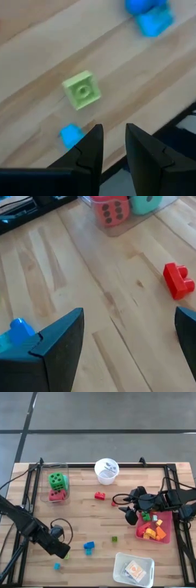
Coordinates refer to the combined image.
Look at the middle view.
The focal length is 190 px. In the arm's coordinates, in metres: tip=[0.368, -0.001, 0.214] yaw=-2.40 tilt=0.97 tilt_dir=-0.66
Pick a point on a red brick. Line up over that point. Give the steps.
Red brick: pixel (179, 280)
Going straight down, the gripper lands at: (156, 376)
Offset right in the picture ≈ 0.059 m
Offset up in the picture ≈ 0.148 m
Picture right, in the arm's axes = (cos(yaw), sin(yaw)) = (cos(-2.40), sin(-2.40)) = (-0.737, -0.675)
Picture up, in the arm's axes = (-sin(yaw), cos(yaw)) = (0.675, -0.737)
Move = offset right × picture right + offset up × picture up = 0.059 × (-0.737, -0.675) + 0.148 × (0.675, -0.737) = (0.056, -0.149) m
New position = tip + move = (0.368, -0.001) + (0.056, -0.149) = (0.424, -0.150) m
Distance to move = √(0.056² + (-0.149)²) = 0.159 m
Already lined up (within 0.02 m)? 0.159 ≥ 0.02, so no
